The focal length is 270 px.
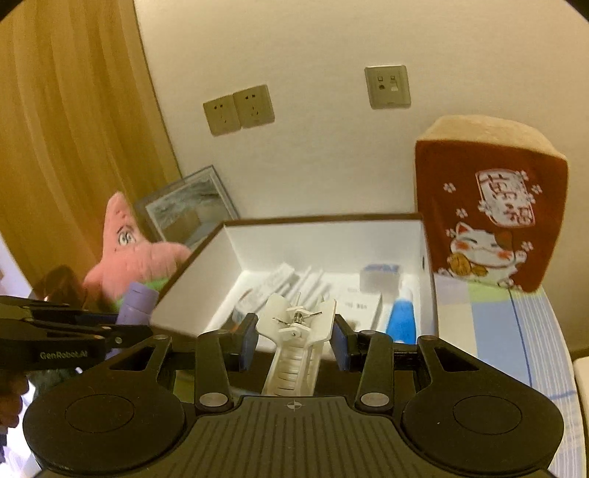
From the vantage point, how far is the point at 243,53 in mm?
480

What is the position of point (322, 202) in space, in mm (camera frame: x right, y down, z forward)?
(69, -125, 651)

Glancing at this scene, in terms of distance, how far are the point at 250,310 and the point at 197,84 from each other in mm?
545

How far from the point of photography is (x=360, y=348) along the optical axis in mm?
96

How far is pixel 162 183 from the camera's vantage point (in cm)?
63.5

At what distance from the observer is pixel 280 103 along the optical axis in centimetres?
53.6

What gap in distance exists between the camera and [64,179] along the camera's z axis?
1.209 ft

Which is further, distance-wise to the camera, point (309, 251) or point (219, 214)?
point (219, 214)

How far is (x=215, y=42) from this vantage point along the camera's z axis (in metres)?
0.474

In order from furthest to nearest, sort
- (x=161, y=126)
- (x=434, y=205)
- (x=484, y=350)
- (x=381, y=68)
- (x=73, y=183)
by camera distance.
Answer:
(x=161, y=126)
(x=381, y=68)
(x=73, y=183)
(x=434, y=205)
(x=484, y=350)

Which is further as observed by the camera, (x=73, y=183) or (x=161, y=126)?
(x=161, y=126)

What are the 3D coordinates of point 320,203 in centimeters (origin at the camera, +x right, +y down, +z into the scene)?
(6.6, -12.1, 65.3)

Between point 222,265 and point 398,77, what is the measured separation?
1.646ft

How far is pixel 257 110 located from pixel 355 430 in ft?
2.064

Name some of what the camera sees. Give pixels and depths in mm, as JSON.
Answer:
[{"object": "white hair clip", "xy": [296, 331], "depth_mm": 132}, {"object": "purple bottle", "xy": [137, 303], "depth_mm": 205}, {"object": "red cat-print cushion", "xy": [490, 217], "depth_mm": 310}, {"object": "striped cloth", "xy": [523, 331], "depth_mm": 274}]

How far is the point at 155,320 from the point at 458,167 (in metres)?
0.457

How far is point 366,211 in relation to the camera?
0.631 m

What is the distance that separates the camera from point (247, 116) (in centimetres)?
56.9
